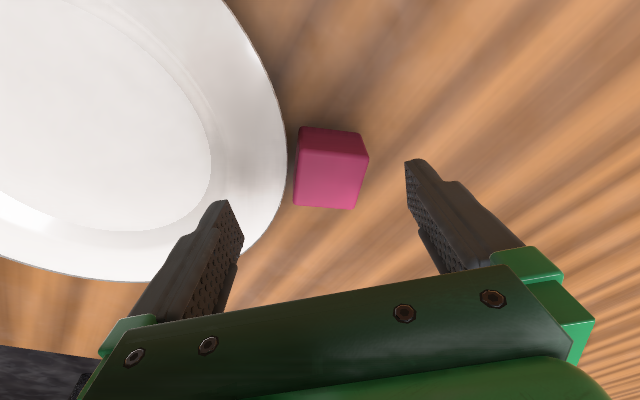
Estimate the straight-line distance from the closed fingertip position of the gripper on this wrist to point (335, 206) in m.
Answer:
0.03

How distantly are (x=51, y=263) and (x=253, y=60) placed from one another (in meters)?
0.24

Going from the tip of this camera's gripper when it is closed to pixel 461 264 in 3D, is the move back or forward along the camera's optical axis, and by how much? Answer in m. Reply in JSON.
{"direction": "back", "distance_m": 0.061}

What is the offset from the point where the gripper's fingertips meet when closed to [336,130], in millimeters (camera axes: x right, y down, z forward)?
(11, -47, 28)

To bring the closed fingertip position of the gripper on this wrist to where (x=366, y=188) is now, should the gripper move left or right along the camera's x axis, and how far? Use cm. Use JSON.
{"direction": "right", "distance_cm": 3.7}

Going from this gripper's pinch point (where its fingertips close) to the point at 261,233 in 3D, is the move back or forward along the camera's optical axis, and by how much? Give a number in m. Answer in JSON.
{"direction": "forward", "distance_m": 0.064}

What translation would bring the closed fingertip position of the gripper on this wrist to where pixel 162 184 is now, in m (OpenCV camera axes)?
(-0.111, -0.012, 0.045)

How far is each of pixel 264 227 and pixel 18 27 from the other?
0.548 feet

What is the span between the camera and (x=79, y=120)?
0.17 m

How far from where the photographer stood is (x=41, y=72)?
0.15 meters

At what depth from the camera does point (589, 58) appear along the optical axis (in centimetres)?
16.5

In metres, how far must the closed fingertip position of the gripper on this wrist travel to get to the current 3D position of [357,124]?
0.06

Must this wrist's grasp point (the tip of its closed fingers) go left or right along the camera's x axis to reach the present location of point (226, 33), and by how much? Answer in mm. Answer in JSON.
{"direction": "left", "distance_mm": 44}

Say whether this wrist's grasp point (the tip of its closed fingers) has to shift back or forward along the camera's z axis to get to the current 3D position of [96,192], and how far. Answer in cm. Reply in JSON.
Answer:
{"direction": "forward", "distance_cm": 4.6}

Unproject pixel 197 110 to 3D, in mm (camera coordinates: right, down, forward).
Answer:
(-72, -53, 164)

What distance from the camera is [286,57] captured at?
156 millimetres

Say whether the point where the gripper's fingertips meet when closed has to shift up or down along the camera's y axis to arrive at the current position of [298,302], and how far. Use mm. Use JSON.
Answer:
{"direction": "down", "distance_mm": 23}

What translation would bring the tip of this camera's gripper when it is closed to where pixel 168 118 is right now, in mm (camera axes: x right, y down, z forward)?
(-91, -51, 15)

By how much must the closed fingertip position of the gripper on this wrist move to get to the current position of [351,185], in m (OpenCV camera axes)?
(0.020, -0.010, 0.019)

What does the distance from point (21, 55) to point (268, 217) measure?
0.16m
